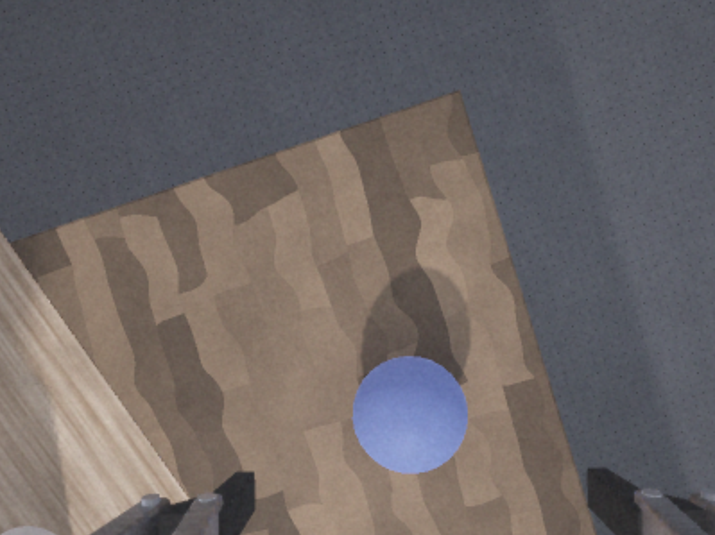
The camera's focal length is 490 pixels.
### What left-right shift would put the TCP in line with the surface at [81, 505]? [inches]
8 inches left

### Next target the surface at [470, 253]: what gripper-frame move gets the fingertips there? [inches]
2 inches right, 3 inches up and 6 inches forward

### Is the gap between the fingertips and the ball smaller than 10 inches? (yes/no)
yes

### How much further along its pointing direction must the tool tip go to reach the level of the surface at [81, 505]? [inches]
6 inches

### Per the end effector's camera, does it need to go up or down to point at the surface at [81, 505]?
down

